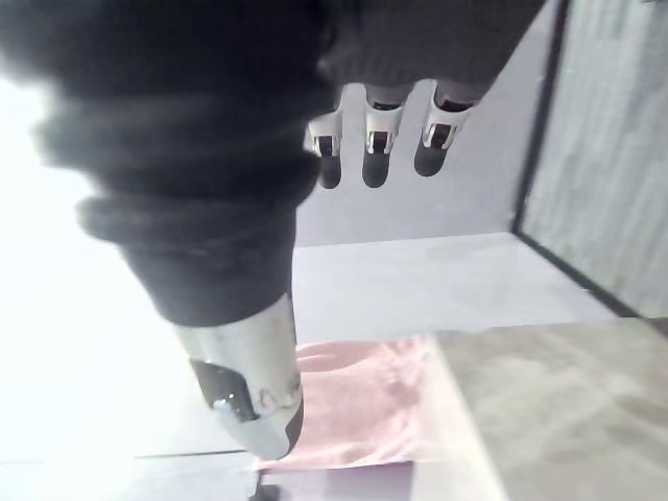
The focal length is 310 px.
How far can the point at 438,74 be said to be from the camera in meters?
0.076

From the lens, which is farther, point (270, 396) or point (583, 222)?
point (583, 222)

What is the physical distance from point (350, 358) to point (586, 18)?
43.28 inches

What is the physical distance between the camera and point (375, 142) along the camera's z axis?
0.169 m

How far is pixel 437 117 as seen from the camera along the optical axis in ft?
0.385

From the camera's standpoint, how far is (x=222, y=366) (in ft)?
0.229

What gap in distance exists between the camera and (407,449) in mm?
545

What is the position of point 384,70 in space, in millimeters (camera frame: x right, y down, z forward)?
(13, -42, 69)

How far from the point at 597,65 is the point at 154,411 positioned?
142.9 cm

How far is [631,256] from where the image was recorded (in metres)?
0.808

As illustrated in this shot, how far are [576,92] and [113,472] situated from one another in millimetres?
1505

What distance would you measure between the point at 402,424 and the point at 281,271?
2.005 ft

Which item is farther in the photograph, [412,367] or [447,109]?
[412,367]

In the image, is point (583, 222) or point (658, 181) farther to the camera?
point (583, 222)

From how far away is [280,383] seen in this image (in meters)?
0.083

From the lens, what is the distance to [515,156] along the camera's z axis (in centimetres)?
124.9

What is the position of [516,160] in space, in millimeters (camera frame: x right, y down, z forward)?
(757, -401, 1251)

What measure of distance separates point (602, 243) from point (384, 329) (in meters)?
0.674

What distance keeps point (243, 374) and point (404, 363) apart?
749mm

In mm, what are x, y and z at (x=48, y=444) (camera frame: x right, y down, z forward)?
(-646, 428, 727)

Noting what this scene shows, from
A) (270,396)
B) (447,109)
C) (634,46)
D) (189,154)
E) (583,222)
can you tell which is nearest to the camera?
(189,154)

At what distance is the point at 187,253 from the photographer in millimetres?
53

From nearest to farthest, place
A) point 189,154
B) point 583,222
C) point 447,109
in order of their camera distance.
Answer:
point 189,154 < point 447,109 < point 583,222
